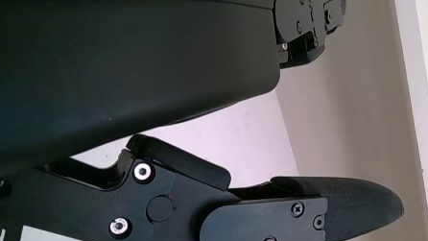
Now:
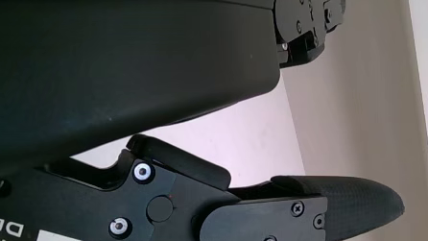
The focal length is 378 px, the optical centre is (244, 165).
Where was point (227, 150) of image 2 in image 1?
[211, 138]
